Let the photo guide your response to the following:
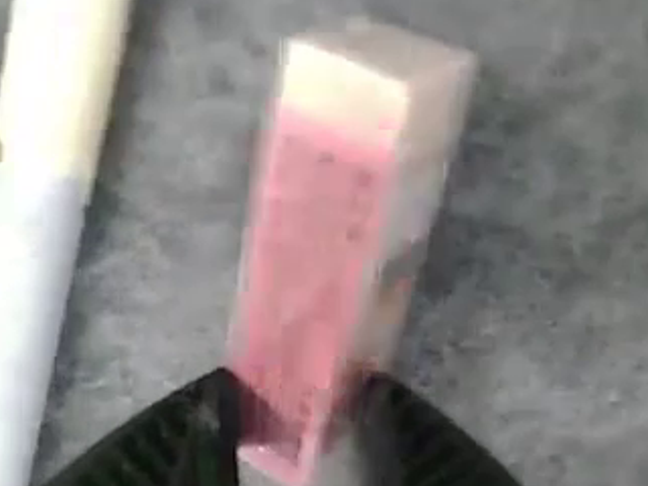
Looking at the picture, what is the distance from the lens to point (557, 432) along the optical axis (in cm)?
13.3

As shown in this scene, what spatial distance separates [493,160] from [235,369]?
0.044 m

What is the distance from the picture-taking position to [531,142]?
112mm

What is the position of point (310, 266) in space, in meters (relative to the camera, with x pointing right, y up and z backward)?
(-0.002, -0.003, -0.109)

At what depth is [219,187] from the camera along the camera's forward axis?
11.8 cm

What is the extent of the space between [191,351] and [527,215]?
0.168 ft

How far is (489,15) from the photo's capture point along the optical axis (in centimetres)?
10.5

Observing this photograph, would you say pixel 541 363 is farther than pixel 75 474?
Yes

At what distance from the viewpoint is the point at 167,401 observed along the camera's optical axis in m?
0.119

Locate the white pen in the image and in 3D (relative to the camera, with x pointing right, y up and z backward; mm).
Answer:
(49,156), at (-32, 10, -108)

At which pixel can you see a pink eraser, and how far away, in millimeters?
[337,227], 105 millimeters

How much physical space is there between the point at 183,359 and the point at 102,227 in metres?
0.023

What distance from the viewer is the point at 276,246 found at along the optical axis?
11.0 cm

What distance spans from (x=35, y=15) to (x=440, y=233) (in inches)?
2.19

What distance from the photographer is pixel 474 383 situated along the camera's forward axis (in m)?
0.130

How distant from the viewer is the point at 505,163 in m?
0.114

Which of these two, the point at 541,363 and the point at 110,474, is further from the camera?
the point at 541,363

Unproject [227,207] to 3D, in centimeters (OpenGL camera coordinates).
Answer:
(-1.3, 0.5, -12.0)
